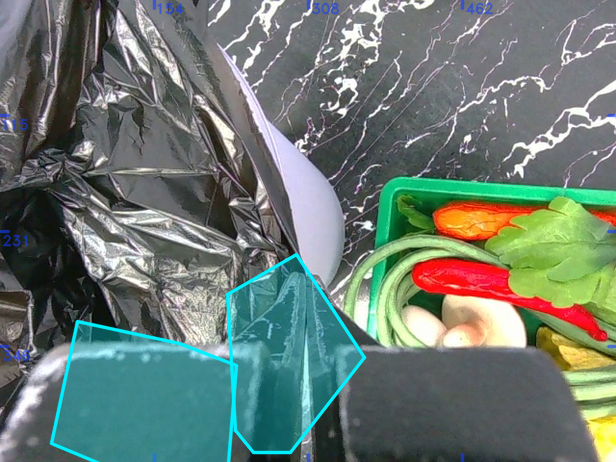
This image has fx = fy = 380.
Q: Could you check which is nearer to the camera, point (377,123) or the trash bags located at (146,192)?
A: The trash bags located at (146,192)
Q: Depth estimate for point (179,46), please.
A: 16.1 cm
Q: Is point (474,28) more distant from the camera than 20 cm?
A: Yes
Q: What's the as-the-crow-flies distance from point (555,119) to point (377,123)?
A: 16.7 cm
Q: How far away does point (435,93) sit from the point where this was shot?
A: 38.0 cm
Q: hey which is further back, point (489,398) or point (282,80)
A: Point (282,80)
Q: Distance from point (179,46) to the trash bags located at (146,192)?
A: 7.8 cm
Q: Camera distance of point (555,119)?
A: 35.1 cm
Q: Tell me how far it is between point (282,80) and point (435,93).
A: 16.7 cm
